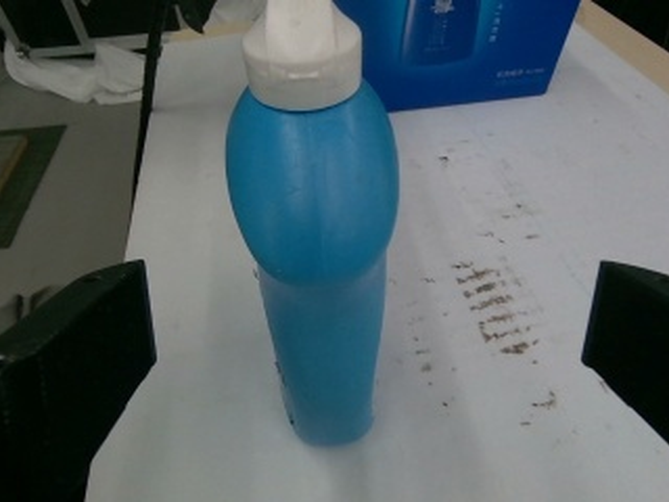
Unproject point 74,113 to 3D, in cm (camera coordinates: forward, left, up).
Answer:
(167.4, 97.7, 51.4)

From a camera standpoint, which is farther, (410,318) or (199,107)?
(199,107)

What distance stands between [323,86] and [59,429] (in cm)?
9.4

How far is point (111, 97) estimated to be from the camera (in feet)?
5.617

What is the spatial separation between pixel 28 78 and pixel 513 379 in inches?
84.87

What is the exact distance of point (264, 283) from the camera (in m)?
0.142

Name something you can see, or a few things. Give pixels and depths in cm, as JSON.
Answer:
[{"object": "bottle", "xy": [318, 241], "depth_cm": 12.2}]

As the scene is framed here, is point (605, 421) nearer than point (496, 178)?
Yes

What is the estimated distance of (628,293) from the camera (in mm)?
85

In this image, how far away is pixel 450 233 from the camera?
12.95 inches

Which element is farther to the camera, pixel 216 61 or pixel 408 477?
pixel 216 61

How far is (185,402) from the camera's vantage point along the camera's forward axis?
0.251 meters

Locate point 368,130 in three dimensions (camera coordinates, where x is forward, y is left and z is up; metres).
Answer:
(0.127, -0.010, 0.034)

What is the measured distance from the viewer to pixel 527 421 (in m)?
0.238

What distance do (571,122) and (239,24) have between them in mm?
423

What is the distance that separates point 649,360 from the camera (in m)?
0.081

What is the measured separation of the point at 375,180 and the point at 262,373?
171 mm

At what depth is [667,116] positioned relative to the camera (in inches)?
16.55
